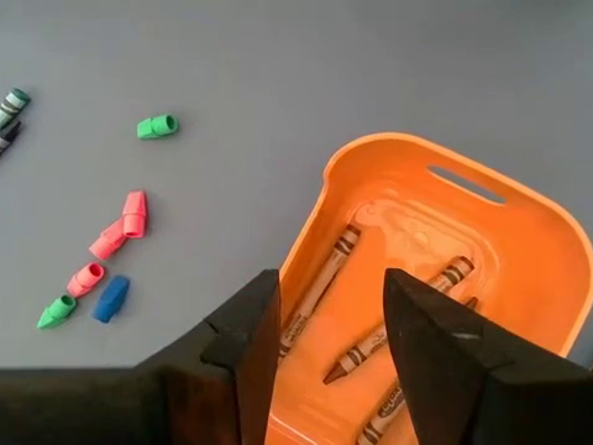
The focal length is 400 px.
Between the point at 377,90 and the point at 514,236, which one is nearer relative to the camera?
the point at 514,236

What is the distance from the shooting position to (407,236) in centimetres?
19.7

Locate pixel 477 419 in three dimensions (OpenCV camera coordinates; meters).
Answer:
(0.028, 0.030, 0.062)

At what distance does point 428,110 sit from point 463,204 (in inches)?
2.18

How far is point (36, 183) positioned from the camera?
0.746 ft

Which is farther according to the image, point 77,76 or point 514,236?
point 77,76

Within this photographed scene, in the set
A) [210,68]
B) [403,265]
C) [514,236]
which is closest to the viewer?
[514,236]

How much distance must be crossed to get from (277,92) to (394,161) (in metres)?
0.082

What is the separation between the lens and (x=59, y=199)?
225 millimetres

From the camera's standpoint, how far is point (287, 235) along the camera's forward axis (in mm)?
208

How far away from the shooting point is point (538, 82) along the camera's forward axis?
0.195m

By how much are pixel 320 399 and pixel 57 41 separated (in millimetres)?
246

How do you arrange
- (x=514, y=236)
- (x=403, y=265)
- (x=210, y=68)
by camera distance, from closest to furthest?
(x=514, y=236), (x=403, y=265), (x=210, y=68)

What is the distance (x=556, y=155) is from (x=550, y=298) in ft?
0.263

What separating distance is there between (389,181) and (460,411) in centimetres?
13.4

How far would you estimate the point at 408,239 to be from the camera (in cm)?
19.6

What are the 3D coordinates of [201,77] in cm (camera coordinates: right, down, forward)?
(-5.1, -7.9, 21.7)

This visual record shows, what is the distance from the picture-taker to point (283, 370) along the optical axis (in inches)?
7.95

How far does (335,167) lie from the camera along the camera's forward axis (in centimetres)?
15.2

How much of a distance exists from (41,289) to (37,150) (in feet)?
0.261

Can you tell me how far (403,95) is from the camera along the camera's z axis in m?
0.203

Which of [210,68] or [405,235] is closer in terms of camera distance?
[405,235]

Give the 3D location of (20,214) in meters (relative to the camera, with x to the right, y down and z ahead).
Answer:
(-0.158, -0.005, 0.228)
